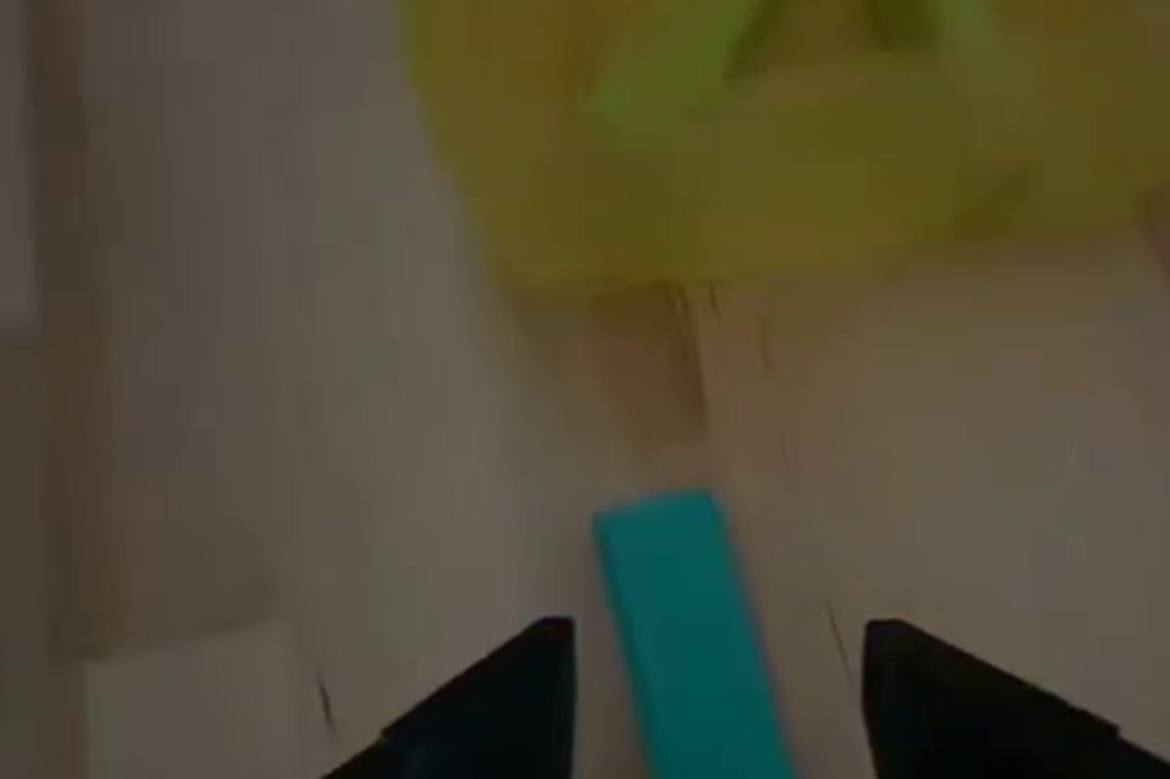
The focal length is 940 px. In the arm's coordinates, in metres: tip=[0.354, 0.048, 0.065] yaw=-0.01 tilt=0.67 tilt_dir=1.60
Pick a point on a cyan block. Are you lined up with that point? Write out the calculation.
Cyan block: pixel (688, 645)
Spot straight below the gripper: (706, 701)
Offset right in the image ≈ -0.003 m
Offset up in the image ≈ 0.010 m
Image right, in the arm's axes = (cos(yaw), sin(yaw)) = (cos(-0.01), sin(-0.01)) = (1.000, -0.010)
Image up, in the arm's axes = (-sin(yaw), cos(yaw)) = (0.010, 1.000)
Move = offset right × image right + offset up × image up = -0.003 × (1.000, -0.010) + 0.010 × (0.010, 1.000) = (-0.003, 0.010) m
Target = tip + move = (0.354, 0.048) + (-0.003, 0.010) = (0.351, 0.058) m
Length of the move = √((-0.003)² + 0.010²) = 0.010 m
Lined up (within 0.02 m)? 0.010 < 0.02, so yes
